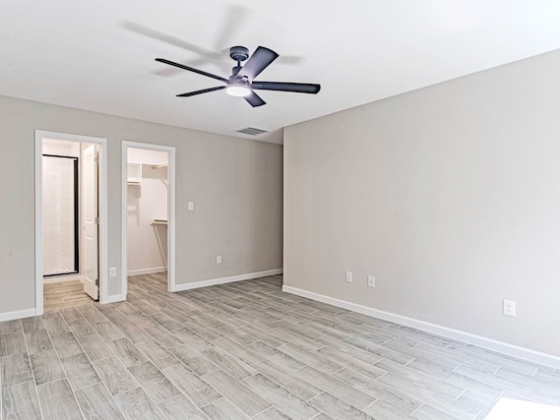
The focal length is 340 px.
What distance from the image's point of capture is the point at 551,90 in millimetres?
2672

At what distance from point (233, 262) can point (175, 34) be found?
12.7 ft

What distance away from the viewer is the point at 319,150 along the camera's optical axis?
4490 mm

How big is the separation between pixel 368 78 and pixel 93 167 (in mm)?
3617

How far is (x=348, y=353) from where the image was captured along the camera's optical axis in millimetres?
2838

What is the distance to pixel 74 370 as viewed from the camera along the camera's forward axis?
2483mm

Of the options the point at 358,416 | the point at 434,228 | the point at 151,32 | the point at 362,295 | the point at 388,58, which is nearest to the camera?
the point at 358,416

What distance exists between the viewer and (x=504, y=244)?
2.90 m

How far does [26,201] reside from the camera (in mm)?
3689

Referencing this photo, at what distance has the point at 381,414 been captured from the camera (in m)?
2.01

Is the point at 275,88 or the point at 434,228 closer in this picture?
the point at 275,88

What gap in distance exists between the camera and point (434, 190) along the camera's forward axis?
131 inches

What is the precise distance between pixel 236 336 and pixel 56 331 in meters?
1.78

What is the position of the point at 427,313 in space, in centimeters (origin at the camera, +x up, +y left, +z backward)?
(-103, -147, -338)

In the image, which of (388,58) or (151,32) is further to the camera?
(388,58)

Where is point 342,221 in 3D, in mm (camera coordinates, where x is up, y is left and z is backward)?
(-148, -773, -4222)

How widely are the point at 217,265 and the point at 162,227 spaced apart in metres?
1.66

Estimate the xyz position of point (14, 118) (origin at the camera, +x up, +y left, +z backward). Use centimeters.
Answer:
(100, 291, -361)

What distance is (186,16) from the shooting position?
7.01ft

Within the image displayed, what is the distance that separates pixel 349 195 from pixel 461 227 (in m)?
1.32

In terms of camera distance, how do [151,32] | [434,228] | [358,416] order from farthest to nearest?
[434,228]
[151,32]
[358,416]

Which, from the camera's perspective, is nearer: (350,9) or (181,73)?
(350,9)

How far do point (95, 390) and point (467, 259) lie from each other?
317 centimetres
